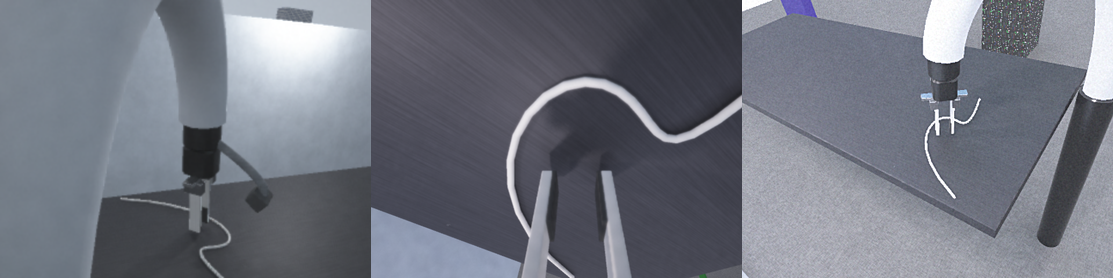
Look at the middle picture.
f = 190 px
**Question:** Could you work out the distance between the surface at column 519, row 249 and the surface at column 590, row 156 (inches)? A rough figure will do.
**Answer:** 6 inches

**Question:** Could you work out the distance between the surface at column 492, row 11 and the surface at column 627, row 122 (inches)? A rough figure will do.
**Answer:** 3 inches

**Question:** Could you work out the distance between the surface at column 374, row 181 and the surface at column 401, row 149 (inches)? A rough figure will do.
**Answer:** 2 inches

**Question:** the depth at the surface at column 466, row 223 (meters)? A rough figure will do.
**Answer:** 0.18 meters

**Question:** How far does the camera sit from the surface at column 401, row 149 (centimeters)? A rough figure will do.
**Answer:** 13 centimeters

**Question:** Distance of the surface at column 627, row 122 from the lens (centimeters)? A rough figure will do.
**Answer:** 9 centimeters

